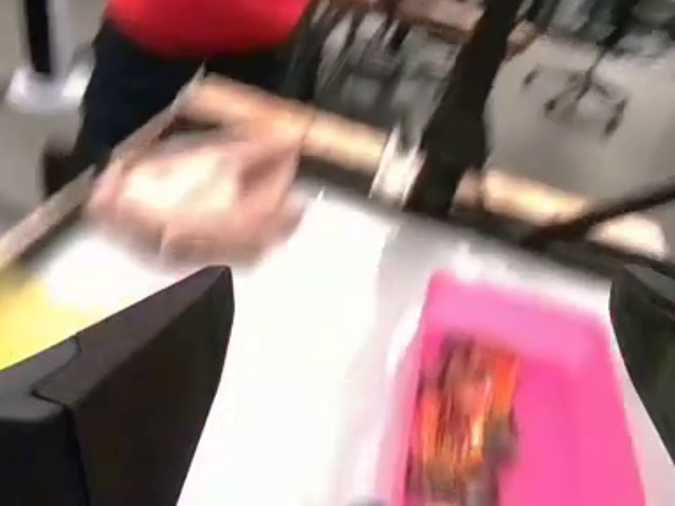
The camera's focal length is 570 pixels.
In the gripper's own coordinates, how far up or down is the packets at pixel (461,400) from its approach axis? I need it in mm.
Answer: Move 294 mm down.
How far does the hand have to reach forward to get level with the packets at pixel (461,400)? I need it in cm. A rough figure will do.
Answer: 32 cm along the approach axis.
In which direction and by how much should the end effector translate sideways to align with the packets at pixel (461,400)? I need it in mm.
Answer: About 67 mm right, I think.
